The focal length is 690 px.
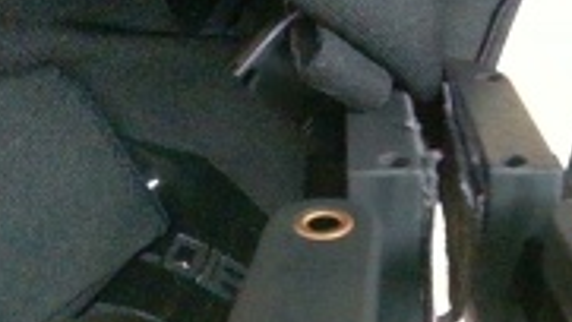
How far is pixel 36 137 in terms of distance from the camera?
0.358 ft

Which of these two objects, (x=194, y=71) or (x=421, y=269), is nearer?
(x=421, y=269)

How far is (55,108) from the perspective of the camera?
0.365 feet

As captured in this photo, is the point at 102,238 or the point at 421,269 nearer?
the point at 421,269

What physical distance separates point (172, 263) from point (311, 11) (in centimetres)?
4.6

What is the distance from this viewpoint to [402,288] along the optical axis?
86 mm

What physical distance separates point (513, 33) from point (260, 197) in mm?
84

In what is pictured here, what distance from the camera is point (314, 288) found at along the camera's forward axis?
0.07m

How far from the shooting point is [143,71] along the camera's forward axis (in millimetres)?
120

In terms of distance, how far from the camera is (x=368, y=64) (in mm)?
99

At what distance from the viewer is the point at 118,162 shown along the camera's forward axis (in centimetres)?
11.3

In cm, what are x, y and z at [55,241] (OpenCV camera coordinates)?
(-3.3, 1.2, 10.6)

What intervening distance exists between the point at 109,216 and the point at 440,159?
52 millimetres

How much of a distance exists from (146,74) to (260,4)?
0.02m

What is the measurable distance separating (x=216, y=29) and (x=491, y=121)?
54mm

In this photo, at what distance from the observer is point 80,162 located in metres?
0.11

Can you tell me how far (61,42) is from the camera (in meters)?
0.12

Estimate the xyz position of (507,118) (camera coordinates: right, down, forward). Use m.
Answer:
(0.031, -0.006, 0.091)

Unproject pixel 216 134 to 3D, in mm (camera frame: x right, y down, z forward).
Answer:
(-12, -5, 121)

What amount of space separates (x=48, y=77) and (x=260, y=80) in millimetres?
33
